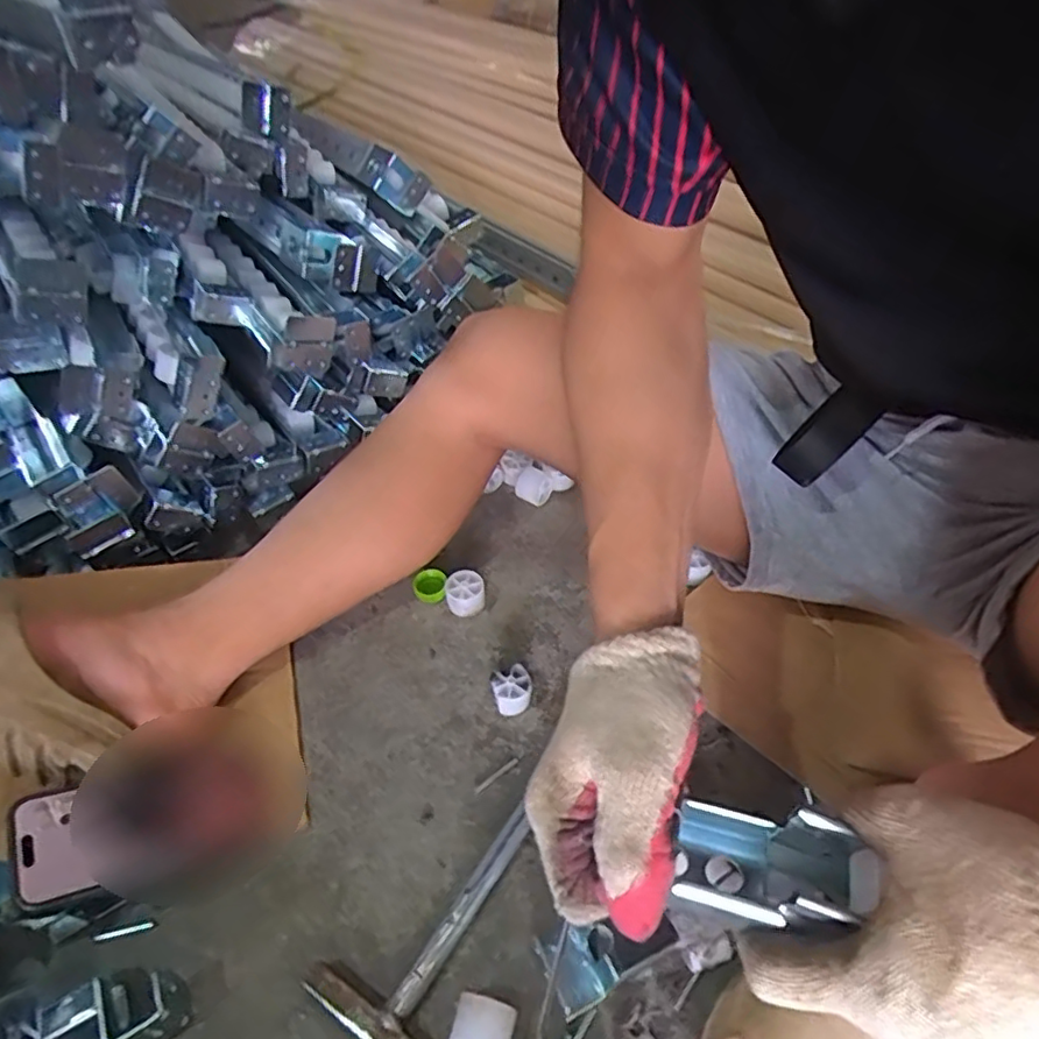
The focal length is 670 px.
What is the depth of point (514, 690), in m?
0.53
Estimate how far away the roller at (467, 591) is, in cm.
60.5
